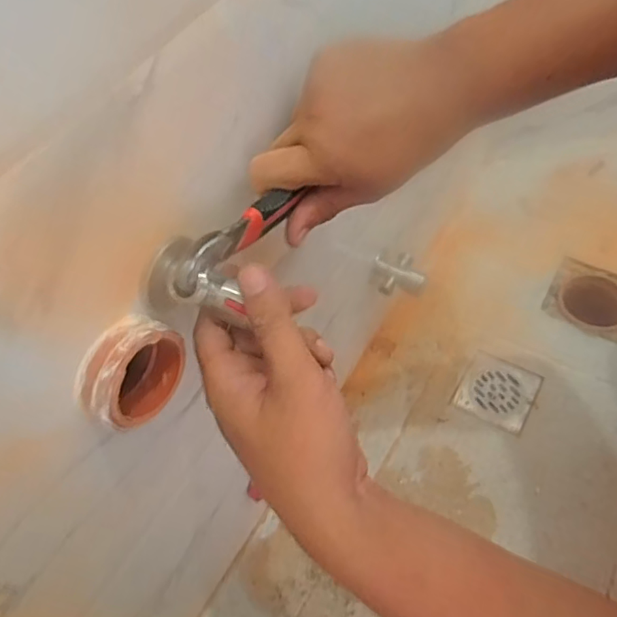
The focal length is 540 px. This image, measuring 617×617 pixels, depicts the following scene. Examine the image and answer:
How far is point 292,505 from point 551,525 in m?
0.530

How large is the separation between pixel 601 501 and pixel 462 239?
1.574ft

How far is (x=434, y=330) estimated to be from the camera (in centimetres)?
83.8

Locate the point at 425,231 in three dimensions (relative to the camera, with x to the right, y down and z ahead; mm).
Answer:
(204, -132, 939)

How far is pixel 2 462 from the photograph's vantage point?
269 mm

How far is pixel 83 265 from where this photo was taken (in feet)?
0.885

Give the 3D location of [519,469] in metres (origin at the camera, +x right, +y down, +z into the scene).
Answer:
(0.280, 0.214, 0.694)

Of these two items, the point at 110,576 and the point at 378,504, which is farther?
the point at 110,576

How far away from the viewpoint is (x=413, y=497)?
67.9 centimetres

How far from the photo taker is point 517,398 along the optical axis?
2.475 ft

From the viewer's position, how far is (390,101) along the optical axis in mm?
307

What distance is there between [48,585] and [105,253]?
225mm

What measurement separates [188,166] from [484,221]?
2.563 feet

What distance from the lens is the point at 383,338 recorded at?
32.87 inches

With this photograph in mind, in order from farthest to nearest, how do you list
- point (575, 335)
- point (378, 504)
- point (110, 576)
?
point (575, 335) > point (110, 576) > point (378, 504)

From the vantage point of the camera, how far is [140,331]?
0.299m

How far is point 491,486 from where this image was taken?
68.5 cm

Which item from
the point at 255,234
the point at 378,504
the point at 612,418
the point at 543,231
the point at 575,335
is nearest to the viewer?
the point at 378,504

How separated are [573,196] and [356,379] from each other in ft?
1.806

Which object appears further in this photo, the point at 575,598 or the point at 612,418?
the point at 612,418

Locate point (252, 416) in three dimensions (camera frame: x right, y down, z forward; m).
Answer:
(-0.027, 0.053, 0.265)

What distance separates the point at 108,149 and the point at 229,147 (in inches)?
3.52
